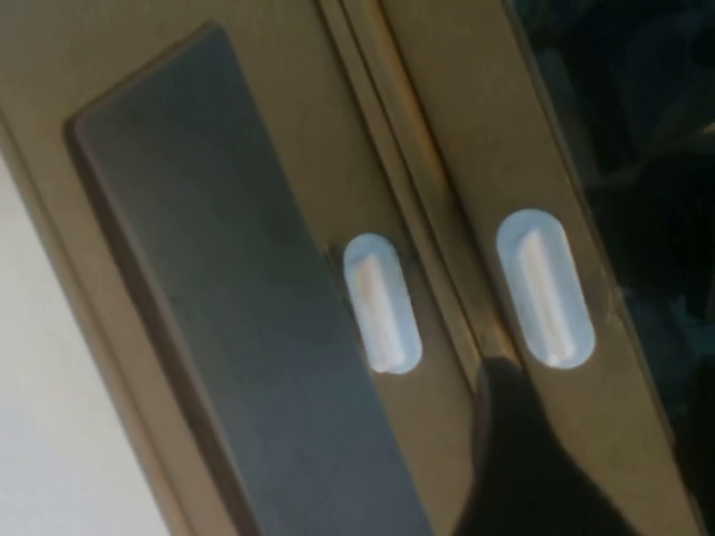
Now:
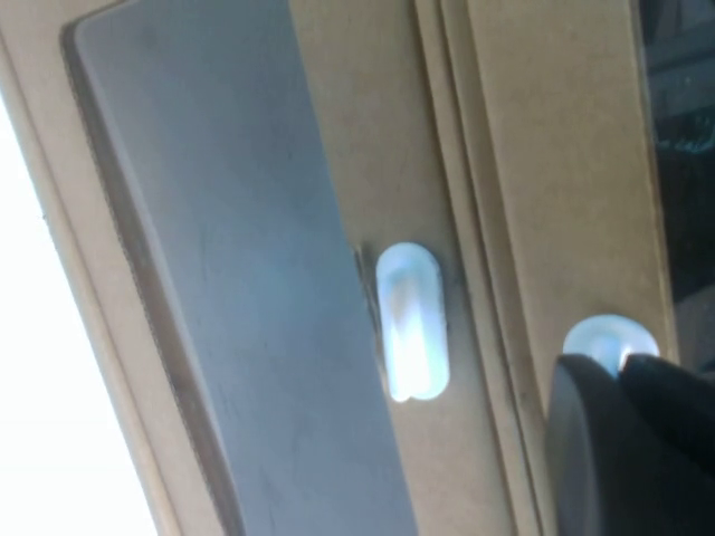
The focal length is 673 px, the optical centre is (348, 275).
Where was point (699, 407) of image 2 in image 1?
on the gripper
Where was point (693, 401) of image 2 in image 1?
on the gripper
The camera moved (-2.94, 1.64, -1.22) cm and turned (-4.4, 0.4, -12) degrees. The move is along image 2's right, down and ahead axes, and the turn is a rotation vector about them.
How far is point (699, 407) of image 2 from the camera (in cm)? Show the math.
Same point in image 1: it moves with the camera, so can't triangulate
Depth by eye ≈ 8.6 cm
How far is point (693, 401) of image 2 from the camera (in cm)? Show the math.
Same point in image 1: it moves with the camera, so can't triangulate
Depth by eye ≈ 8.8 cm
